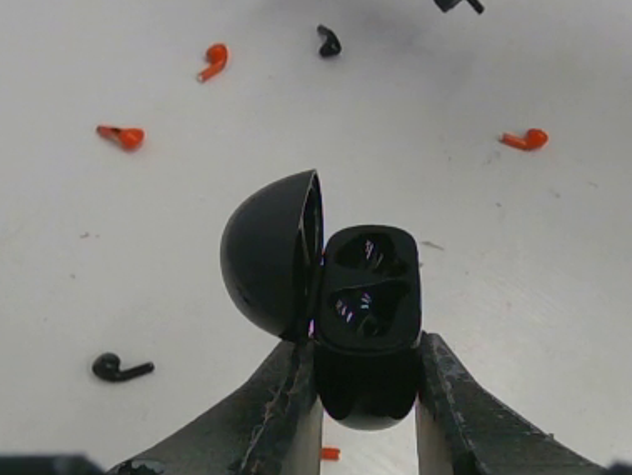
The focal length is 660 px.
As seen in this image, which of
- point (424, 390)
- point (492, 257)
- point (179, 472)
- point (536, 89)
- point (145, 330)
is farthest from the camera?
point (536, 89)

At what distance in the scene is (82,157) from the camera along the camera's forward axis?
444 millimetres

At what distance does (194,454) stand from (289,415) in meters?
0.019

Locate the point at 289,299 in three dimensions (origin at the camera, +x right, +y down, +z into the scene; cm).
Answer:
(-0.5, 1.1, 11.9)

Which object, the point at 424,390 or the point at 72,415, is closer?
the point at 424,390

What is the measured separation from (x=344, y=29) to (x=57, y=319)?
0.293 m

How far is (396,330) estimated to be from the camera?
0.120 m

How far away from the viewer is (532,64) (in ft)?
1.624

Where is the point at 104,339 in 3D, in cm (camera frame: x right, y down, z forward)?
(-12.1, 5.9, 38.4)

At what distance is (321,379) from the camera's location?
12.4 centimetres

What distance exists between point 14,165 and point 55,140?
0.031 metres

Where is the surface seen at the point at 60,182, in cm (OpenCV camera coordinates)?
(-16.3, -3.5, 43.4)

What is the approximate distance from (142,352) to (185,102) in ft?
0.598

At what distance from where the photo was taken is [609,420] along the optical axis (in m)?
0.363

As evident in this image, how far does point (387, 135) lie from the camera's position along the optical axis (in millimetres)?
458

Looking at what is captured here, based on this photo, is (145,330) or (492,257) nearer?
(145,330)

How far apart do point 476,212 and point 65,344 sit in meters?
0.265

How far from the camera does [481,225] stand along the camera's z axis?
0.424 meters

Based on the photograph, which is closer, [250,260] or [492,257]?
[250,260]

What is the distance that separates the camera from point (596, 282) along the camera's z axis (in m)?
0.406

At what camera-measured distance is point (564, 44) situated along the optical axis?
505 millimetres

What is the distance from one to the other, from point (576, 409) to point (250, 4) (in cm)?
37.5

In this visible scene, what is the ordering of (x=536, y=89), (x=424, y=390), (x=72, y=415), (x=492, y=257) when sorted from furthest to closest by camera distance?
1. (x=536, y=89)
2. (x=492, y=257)
3. (x=72, y=415)
4. (x=424, y=390)
